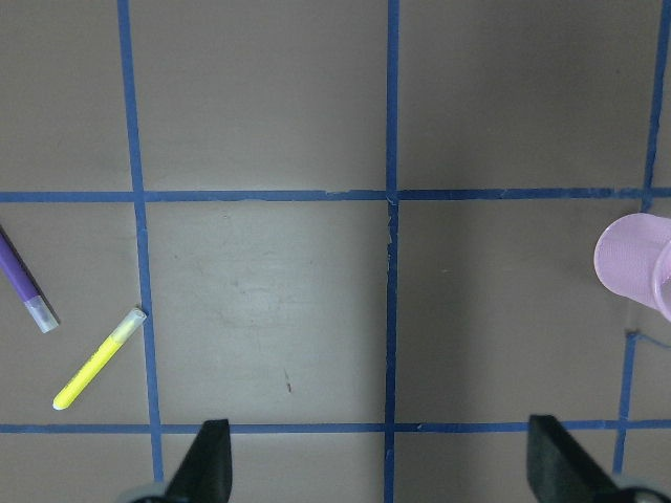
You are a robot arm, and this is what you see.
Query: Give the depth of the spot at pixel (649,243) relative to the camera. (in inches) Round it.
Result: 16 in.
Query: Estimate how far the spot at pixel (353,373) lies from the spot at pixel (210,388) in the physical scene. (in inches) Round it.
Result: 6 in.
Query: Camera-to-spot at pixel (472,23) range? (in inches) Round it.
Result: 17 in.
